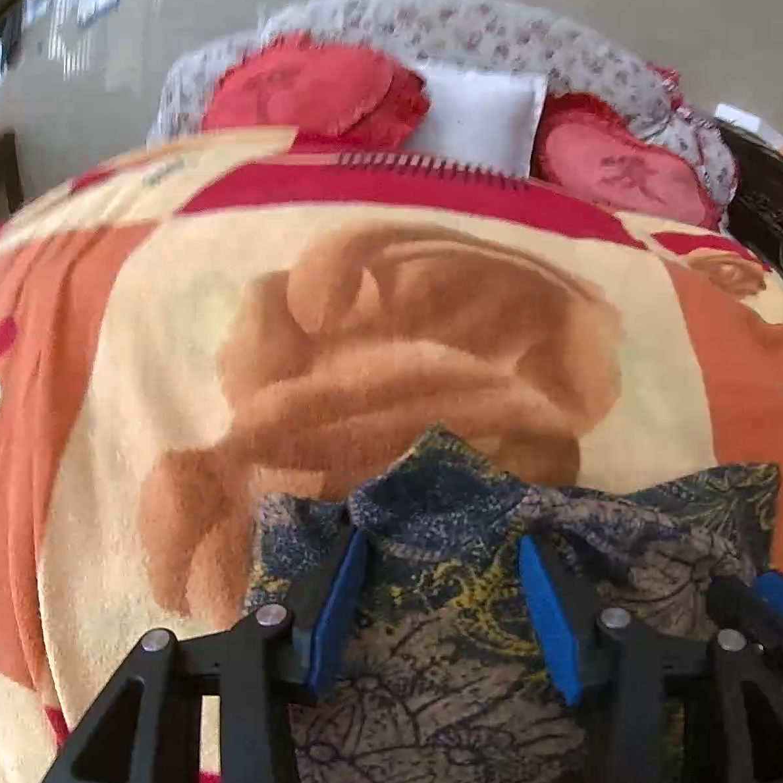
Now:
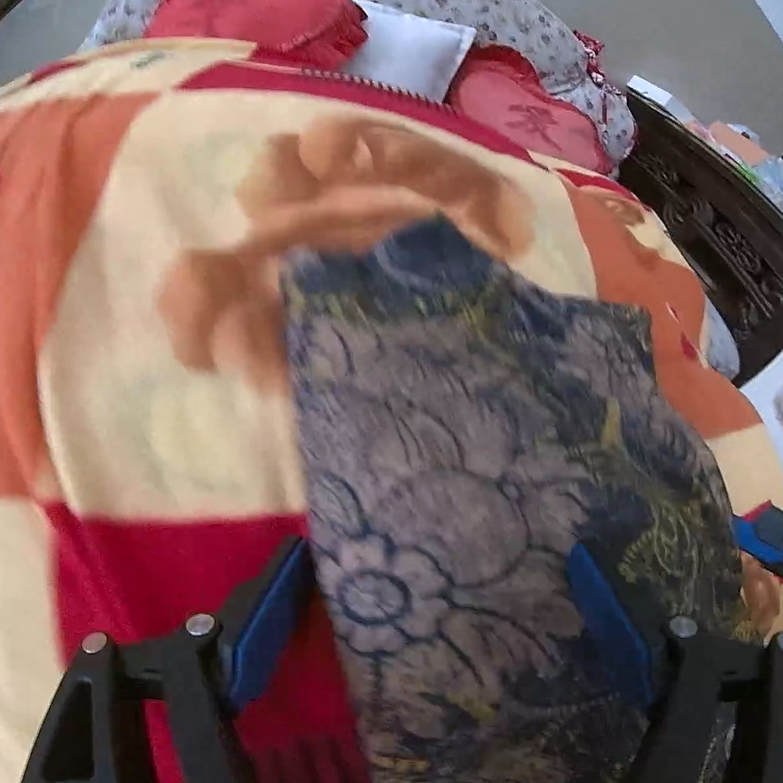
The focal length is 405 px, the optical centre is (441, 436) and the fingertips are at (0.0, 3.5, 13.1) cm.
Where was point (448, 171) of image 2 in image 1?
[493, 300]
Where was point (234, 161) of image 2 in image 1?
[215, 318]
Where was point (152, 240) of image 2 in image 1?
[133, 432]
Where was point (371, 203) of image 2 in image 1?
[379, 371]
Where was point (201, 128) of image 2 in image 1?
[187, 271]
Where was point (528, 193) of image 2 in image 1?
[614, 300]
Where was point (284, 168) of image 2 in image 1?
[269, 324]
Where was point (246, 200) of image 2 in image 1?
[227, 375]
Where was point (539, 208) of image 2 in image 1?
[628, 322]
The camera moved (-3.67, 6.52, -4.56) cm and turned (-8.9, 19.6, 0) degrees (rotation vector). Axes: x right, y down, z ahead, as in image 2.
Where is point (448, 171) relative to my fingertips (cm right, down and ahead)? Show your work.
In image 1: (493, 300)
Lens distortion: noticeable, but triangulation still works here
Without the rotation = (493, 300) rotated by (8.9, -19.6, 0) degrees = (351, 222)
Parallax in x = 351 - 448 = -97 px
Pixels from centre = 351 - 441 = -90 px
Depth = (focal length · move right - pixels from centre · move ahead) / parallax = (405 · (-3.67) - (-90) · (-4.56)) / (-97) = (-1486.35 - 410.4) / (-97) = -1896.75 / (-97) = 19.6 cm
Right of the camera ≈ 0.4 cm
Down from the camera ≈ -15.2 cm
From the fingertips = (right, down, depth) - fingertips = (0.4, -15.2, 19.6) - (0.0, 3.5, 13.1) = (0.4, -18.7, 6.5) cm
Would the fingertips close on that exact spot? no
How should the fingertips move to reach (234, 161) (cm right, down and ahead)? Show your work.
In image 1: (215, 318)
Lens distortion: too large to triangulate
Depth ≈ 14.4 cm
Right of the camera ≈ -10.1 cm
Down from the camera ≈ -13.4 cm
From the fingertips = (right, down, depth) - fingertips = (-10.1, -13.4, 14.4) - (0.0, 3.5, 13.1) = (-10.1, -16.9, 1.3) cm
Would the fingertips close on that exact spot? no
